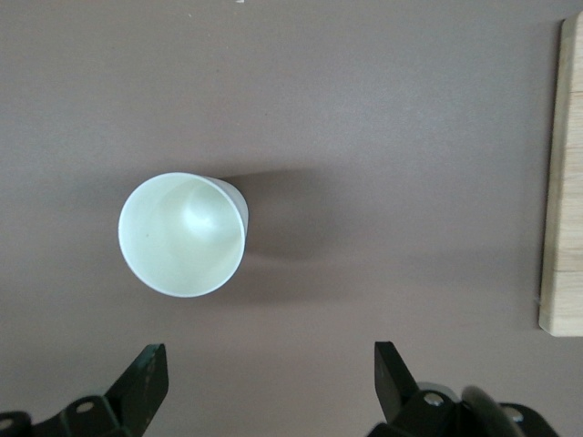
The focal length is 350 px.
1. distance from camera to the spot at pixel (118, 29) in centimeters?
As far as I can tell, the spot at pixel (118, 29) is 27 centimetres from the camera.
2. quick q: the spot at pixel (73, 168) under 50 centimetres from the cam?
yes
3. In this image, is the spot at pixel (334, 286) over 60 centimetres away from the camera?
no
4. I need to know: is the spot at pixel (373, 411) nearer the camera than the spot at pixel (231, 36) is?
no
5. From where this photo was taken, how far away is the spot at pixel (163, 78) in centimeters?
The spot at pixel (163, 78) appears at a camera distance of 27 centimetres.
